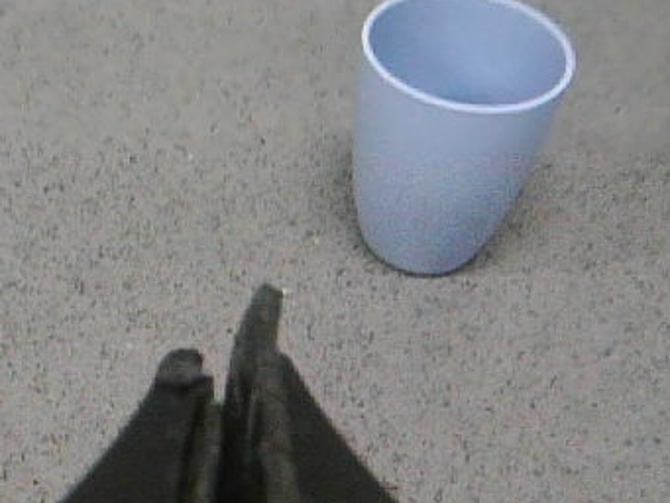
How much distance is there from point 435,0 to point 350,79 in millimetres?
131

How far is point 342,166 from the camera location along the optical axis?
0.467 metres

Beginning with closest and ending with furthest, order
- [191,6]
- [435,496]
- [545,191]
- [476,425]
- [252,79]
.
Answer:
[435,496], [476,425], [545,191], [252,79], [191,6]

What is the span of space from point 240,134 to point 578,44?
210mm

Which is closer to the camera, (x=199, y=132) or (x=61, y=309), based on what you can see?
(x=61, y=309)

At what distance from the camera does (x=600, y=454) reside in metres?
0.374

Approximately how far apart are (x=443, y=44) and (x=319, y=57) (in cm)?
13.5

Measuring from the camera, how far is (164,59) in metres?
0.509

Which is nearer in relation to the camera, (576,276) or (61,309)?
(61,309)

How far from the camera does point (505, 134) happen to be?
0.350m

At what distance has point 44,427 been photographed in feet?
1.155

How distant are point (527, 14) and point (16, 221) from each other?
9.19 inches

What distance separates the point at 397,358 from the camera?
0.392 m

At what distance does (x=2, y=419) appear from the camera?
13.86 inches

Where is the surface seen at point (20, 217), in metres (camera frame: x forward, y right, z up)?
(0.421, -0.141, 0.015)

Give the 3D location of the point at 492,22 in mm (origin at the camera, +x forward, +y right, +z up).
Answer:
(393, 63, 92)

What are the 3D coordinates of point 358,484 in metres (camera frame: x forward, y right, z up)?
(0.090, 0.002, -0.021)

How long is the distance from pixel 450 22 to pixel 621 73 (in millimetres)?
181

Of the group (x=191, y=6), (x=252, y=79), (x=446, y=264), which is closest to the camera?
(x=446, y=264)

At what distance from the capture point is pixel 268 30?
539 mm

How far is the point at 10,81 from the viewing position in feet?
1.591

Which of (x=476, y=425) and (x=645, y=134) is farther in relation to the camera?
(x=645, y=134)

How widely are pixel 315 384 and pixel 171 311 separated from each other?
67 mm
